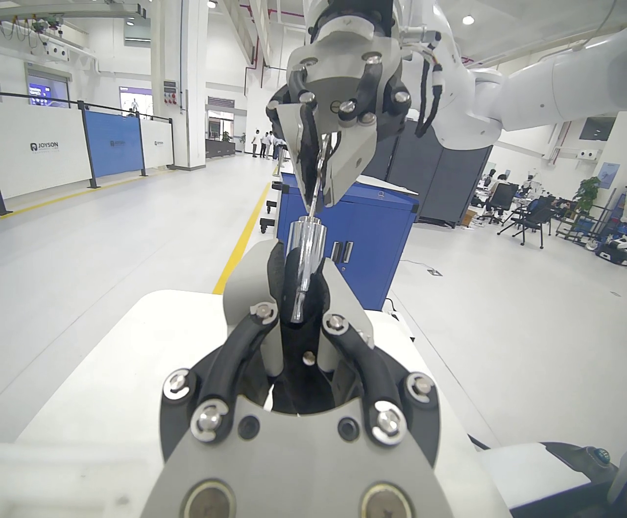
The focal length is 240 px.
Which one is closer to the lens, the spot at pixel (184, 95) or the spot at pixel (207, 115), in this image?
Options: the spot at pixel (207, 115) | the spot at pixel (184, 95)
the spot at pixel (184, 95)
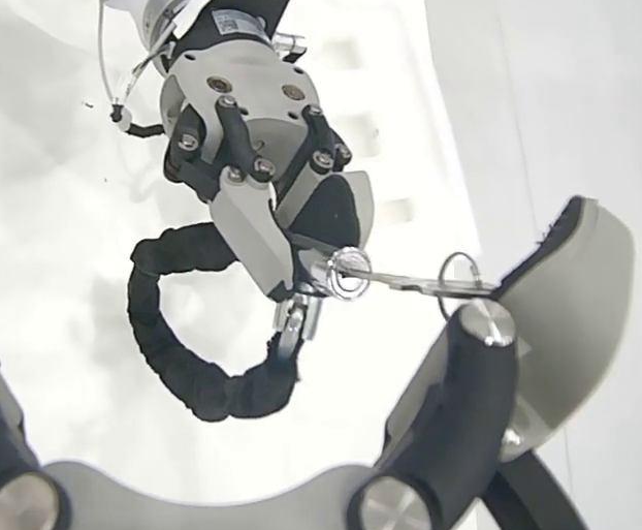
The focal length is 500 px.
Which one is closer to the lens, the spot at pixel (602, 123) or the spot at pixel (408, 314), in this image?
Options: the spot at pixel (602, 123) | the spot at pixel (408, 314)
the spot at pixel (408, 314)
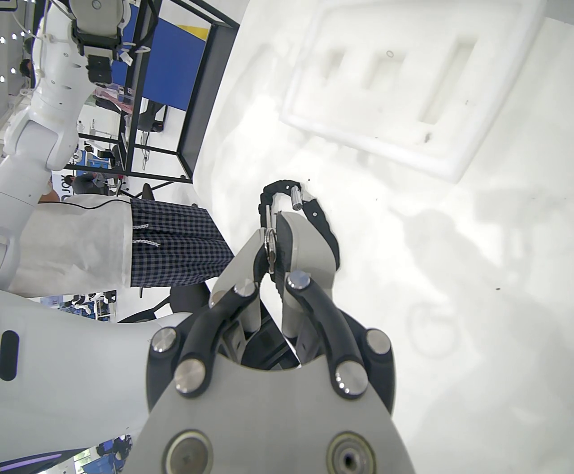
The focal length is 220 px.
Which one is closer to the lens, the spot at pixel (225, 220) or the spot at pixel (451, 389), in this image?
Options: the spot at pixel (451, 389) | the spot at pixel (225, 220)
the spot at pixel (451, 389)
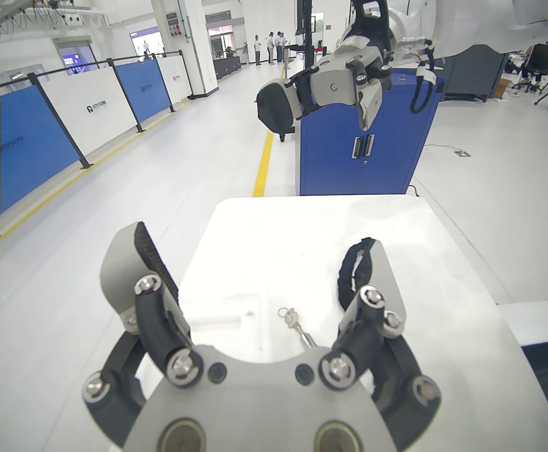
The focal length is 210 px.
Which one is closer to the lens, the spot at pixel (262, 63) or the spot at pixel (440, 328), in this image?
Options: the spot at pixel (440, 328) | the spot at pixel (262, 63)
the spot at pixel (440, 328)
